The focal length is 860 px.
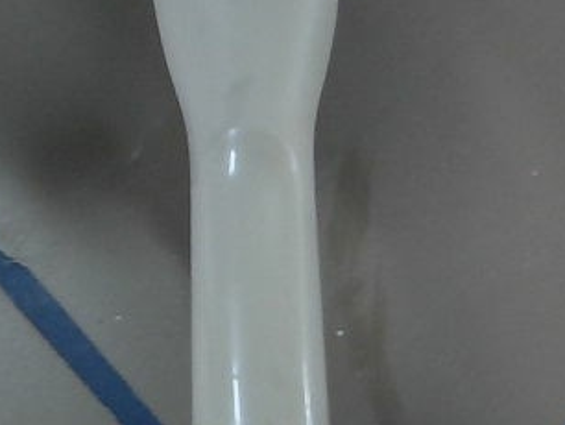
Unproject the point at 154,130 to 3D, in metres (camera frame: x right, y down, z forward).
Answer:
(-0.037, -0.024, 0.246)

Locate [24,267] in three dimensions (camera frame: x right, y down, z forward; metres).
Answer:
(-0.074, 0.016, 0.242)

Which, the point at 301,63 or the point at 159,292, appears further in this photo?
the point at 159,292

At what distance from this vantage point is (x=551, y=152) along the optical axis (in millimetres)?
278

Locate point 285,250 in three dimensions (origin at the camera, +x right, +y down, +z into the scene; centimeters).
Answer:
(0.0, 0.7, 15.0)

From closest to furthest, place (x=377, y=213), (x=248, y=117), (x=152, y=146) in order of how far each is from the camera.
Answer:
(x=248, y=117) < (x=152, y=146) < (x=377, y=213)

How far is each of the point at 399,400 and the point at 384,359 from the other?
0.01 m

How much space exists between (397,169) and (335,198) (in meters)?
0.02

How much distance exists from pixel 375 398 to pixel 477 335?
1.51 inches

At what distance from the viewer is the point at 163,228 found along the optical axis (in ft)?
0.82

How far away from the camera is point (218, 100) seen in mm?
154

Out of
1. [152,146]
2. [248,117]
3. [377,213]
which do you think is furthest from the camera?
[377,213]

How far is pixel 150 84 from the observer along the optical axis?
243 millimetres

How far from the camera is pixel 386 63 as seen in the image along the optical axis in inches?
10.23

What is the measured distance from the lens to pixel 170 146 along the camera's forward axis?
24.7 cm

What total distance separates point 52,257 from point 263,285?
0.11 metres

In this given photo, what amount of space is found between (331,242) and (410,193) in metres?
0.03

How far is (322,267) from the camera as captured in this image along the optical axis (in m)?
0.27

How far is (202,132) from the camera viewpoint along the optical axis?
155 millimetres

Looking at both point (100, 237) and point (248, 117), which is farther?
point (100, 237)

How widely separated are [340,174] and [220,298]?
0.392 ft

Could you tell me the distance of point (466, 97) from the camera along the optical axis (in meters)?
0.27

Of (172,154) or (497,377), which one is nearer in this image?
(172,154)
